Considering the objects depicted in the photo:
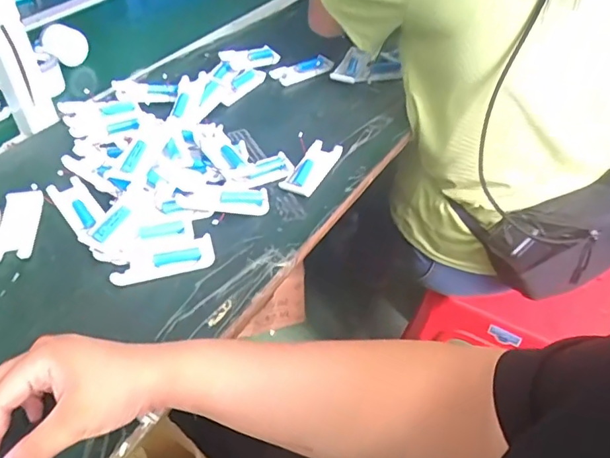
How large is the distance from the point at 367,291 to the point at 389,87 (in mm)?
705

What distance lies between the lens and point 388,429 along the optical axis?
396 millimetres

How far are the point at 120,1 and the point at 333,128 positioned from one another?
679mm

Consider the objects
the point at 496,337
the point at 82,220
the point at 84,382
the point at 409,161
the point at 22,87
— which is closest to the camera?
the point at 84,382

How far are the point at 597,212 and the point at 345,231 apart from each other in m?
0.901

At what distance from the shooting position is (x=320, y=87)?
30.51 inches

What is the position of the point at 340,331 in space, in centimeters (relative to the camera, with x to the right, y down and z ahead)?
(9.7, 28.0, 140.9)

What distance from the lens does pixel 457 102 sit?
0.657m

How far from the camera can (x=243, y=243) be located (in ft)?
1.843

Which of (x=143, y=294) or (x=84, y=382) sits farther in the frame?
(x=143, y=294)

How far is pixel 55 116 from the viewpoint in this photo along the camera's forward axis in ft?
2.263

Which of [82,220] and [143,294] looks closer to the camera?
[143,294]

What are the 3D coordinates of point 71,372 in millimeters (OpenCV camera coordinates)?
(-168, 103, 371)

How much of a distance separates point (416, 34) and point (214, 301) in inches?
16.61

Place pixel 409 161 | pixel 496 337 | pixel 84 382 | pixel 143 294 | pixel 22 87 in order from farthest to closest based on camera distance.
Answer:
pixel 496 337 → pixel 409 161 → pixel 22 87 → pixel 143 294 → pixel 84 382

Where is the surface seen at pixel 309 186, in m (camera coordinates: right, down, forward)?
(0.006, -0.050, 0.618)

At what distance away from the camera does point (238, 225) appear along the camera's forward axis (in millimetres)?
579

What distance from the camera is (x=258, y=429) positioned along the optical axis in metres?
0.415

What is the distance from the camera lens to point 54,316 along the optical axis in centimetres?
49.8

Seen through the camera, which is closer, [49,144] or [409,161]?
[49,144]

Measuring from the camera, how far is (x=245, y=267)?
53.8 cm

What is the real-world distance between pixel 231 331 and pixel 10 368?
0.598 ft

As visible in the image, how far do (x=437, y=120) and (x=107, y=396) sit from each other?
52.8 centimetres
